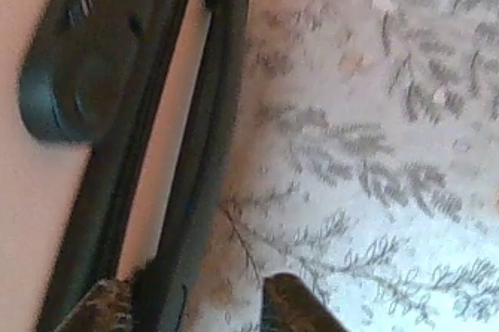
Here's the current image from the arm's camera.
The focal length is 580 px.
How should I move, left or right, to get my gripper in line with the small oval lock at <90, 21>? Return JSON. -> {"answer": "left"}
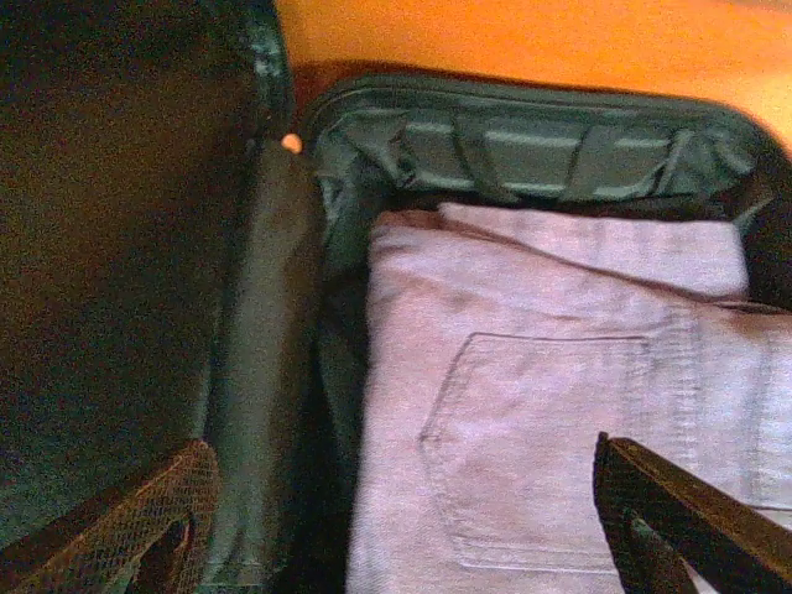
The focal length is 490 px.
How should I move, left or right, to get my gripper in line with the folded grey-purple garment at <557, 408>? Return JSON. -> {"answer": "right"}
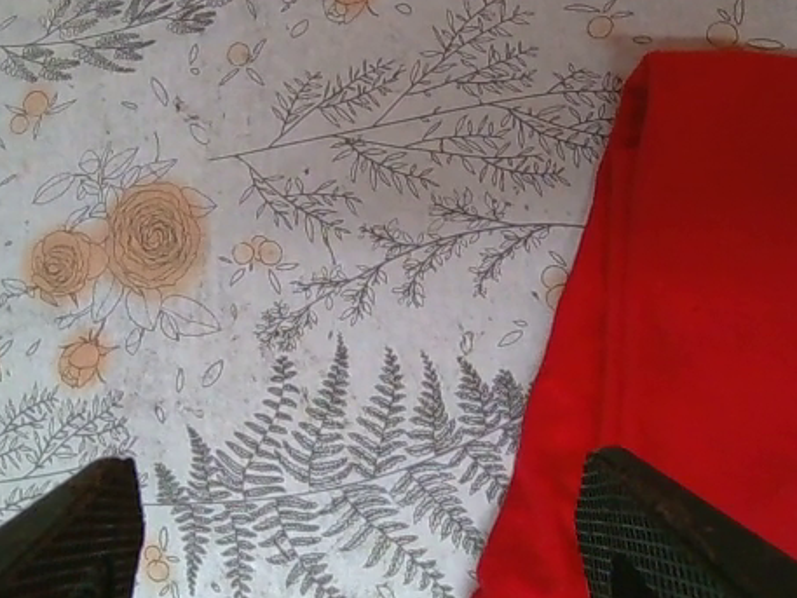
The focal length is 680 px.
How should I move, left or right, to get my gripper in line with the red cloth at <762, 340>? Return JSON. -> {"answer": "right"}
